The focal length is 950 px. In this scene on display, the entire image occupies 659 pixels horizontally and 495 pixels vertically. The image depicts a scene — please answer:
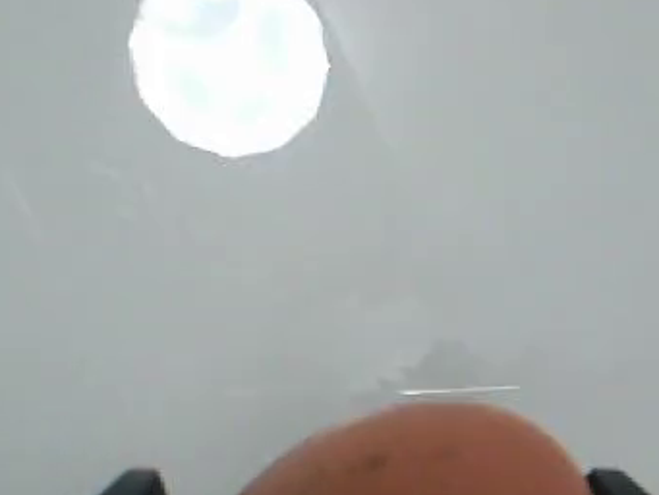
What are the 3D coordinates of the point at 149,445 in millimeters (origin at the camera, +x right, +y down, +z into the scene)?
(-111, 123, 594)

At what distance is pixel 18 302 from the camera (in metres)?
0.572

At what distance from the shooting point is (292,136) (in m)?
0.585

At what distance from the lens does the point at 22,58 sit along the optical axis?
0.556 metres

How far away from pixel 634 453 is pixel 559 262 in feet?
0.487

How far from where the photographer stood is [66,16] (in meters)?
0.557

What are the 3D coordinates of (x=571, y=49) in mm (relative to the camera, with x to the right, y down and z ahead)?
(154, -126, 606)

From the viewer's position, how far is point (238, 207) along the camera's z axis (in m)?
0.585

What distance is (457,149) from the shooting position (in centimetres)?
60.3

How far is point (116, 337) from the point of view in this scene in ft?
1.914

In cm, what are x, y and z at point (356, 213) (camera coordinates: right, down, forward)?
(1.7, -2.1, 59.7)

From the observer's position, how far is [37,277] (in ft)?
1.877

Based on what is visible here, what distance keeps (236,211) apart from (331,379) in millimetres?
124

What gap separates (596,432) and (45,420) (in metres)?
0.359

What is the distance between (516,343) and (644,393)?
0.331 ft

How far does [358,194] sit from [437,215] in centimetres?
5.3

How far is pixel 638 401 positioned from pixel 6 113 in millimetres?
443

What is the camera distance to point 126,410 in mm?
589
